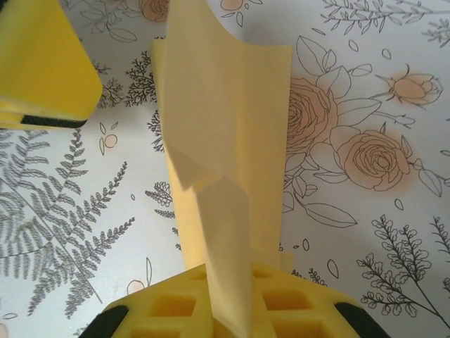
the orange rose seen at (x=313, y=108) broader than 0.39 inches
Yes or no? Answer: Yes
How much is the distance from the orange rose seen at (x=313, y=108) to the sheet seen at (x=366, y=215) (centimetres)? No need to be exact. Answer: It's about 5 centimetres.
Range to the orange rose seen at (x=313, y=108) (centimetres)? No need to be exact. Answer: 13 centimetres from the camera.
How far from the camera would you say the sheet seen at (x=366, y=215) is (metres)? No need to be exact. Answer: Estimated at 0.11 metres.
